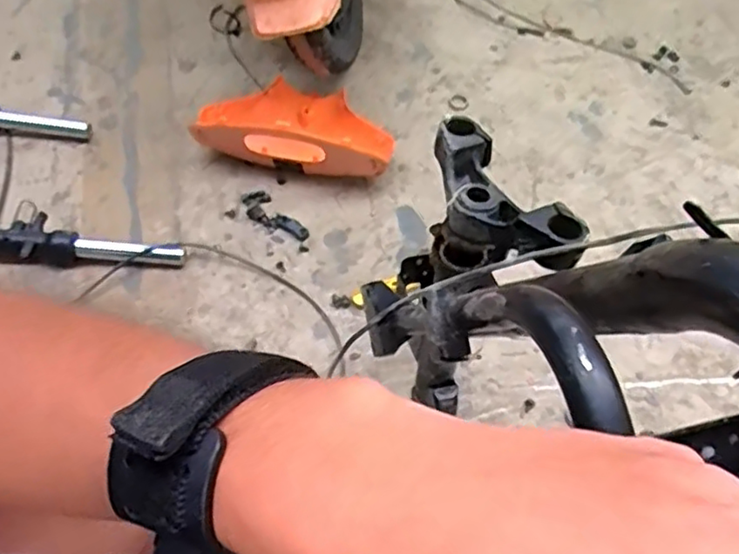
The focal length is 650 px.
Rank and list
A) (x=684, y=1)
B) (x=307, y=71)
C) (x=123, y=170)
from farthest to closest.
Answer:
(x=684, y=1)
(x=307, y=71)
(x=123, y=170)

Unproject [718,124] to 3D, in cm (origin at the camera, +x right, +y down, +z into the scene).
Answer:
(57.2, -25.1, 106.7)

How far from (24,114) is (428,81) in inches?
24.01

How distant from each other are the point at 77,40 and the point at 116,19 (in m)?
0.087

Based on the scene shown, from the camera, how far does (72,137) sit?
3.009 feet

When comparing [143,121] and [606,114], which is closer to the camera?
[143,121]

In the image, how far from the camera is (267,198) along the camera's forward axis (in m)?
0.934

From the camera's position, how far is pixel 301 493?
0.154 meters

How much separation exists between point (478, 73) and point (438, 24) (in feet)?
0.429

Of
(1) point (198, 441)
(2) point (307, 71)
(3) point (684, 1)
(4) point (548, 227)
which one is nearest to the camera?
(1) point (198, 441)

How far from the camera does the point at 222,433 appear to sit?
170mm

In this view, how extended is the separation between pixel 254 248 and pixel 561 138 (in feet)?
1.693

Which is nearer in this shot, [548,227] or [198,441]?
[198,441]

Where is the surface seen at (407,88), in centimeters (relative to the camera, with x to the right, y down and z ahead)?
(6.2, -30.9, 106.5)

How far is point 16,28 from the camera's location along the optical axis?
95.5 cm

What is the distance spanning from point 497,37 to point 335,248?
531mm

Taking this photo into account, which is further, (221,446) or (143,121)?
(143,121)

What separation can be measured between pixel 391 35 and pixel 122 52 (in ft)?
1.432

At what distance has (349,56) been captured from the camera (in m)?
1.040

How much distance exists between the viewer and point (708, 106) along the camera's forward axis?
43.00 inches

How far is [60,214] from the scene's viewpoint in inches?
34.51

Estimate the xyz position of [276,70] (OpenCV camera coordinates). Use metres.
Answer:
(-0.145, -0.321, 1.014)

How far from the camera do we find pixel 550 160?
99.6 cm
